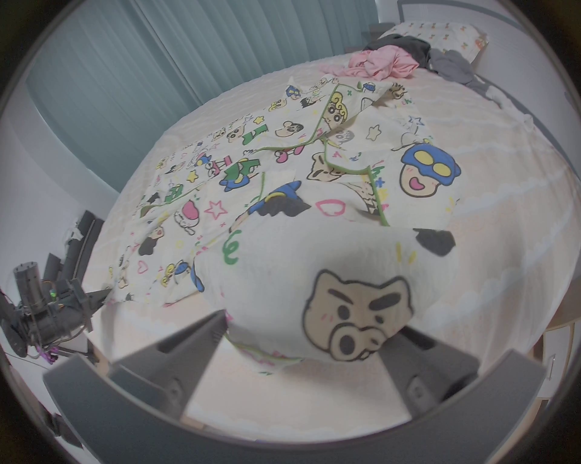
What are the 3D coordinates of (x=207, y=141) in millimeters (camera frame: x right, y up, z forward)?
(-208, 230, 335)

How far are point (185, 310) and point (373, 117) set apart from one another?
0.31m

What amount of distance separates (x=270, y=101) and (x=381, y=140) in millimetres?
365

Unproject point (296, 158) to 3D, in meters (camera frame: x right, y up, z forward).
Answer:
(0.008, 0.089, 0.178)

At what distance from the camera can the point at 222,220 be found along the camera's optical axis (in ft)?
0.54

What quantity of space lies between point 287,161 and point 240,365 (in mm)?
211

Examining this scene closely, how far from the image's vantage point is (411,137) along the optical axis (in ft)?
0.41

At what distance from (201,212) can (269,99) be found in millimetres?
415

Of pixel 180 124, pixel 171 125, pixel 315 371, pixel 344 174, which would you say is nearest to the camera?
pixel 315 371

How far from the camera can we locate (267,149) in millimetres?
194

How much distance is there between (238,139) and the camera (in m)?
0.25

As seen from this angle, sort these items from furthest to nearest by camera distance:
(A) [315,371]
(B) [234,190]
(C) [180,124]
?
1. (C) [180,124]
2. (B) [234,190]
3. (A) [315,371]

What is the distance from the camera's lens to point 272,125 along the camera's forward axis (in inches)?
9.37

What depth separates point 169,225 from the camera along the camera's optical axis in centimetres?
18.2

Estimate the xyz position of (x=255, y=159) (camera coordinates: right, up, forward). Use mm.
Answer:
(-45, 96, 192)

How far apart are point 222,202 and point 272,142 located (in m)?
0.12

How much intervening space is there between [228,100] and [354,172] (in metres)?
0.80

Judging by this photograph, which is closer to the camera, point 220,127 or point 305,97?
point 305,97

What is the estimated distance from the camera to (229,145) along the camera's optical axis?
25.4 centimetres

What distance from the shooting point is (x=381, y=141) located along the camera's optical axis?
14.9 cm

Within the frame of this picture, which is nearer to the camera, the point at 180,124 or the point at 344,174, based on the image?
the point at 344,174

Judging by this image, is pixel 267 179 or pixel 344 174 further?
pixel 267 179

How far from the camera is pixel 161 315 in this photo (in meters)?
0.14
